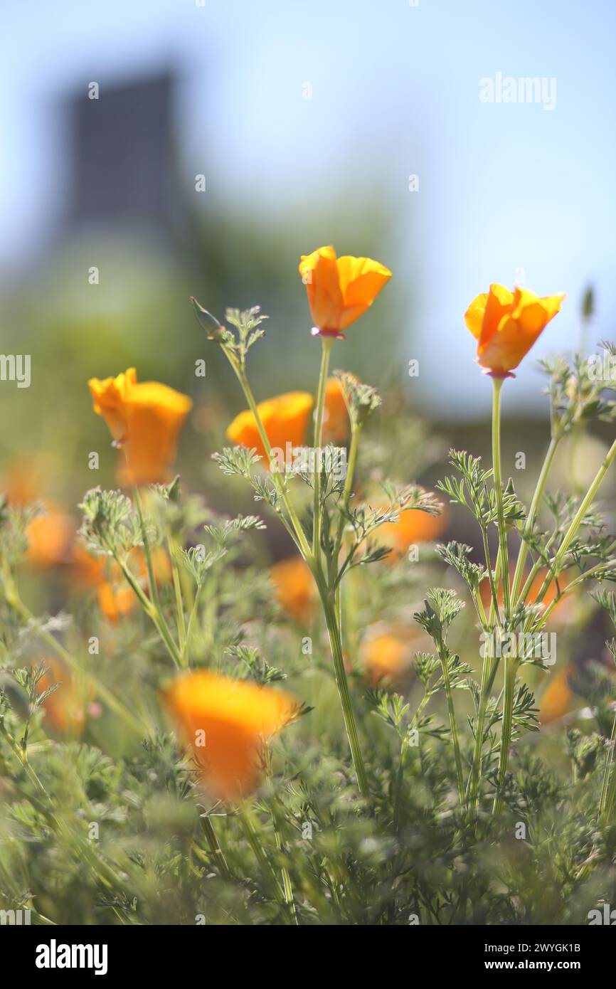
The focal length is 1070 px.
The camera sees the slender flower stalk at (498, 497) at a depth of 40.0 cm.
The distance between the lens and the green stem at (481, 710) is 41.2 cm.
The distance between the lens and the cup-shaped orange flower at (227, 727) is 39.4 cm.
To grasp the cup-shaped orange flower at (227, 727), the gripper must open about 4.9 cm.
